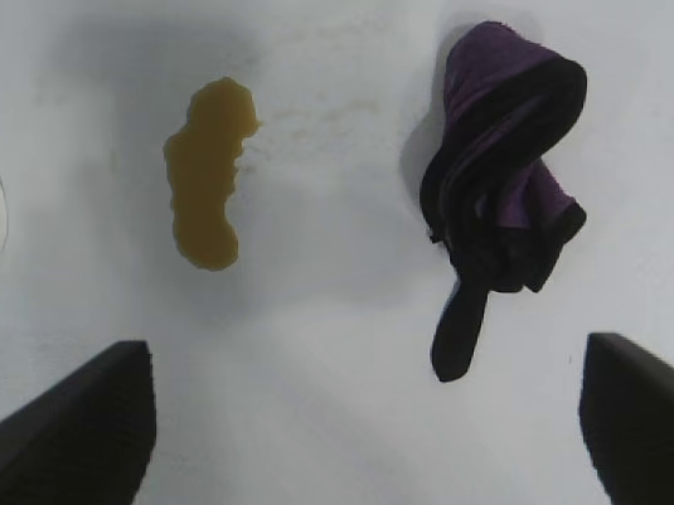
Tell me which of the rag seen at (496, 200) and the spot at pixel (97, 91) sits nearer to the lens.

the rag seen at (496, 200)

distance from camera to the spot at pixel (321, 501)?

29.6 cm

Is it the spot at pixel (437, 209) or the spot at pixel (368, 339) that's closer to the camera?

the spot at pixel (437, 209)

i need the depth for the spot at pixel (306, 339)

29.2 cm

